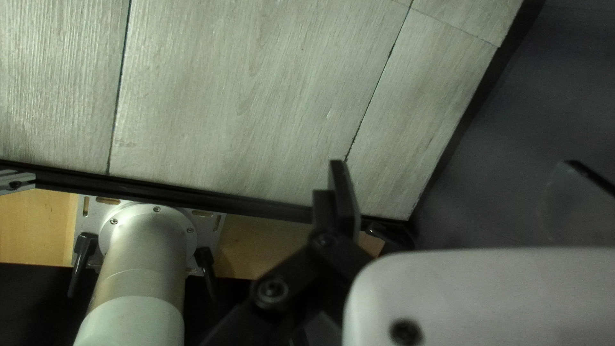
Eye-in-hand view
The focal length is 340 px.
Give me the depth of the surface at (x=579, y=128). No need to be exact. Close to 42 centimeters.
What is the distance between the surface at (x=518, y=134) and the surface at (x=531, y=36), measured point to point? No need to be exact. Around 14 centimeters, point to point.
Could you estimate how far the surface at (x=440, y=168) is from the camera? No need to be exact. Estimated at 57 centimeters.
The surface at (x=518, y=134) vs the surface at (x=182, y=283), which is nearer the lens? It looks like the surface at (x=182, y=283) is nearer.
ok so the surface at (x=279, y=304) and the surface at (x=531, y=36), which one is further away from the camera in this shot That would be the surface at (x=531, y=36).
